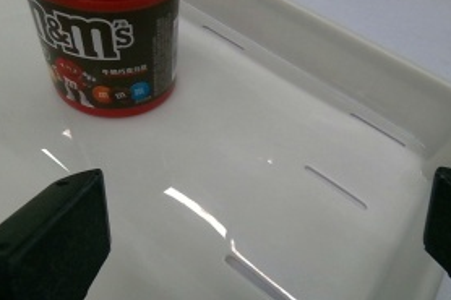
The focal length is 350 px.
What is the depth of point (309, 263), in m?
0.15
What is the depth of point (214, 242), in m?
0.15
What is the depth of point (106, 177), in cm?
16.0
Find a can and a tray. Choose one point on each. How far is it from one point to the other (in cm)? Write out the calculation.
Can: pixel (103, 5), depth ≈ 13.2 cm
Tray: pixel (270, 174), depth ≈ 17.6 cm
Offset in the image plane ≈ 9.4 cm
Depth offset = 17.6 − 13.2 = 4.4 cm
Total distance = √(offset in the image plane² + depth offset²) = √(9.4² + 4.4²) = 10.4 cm
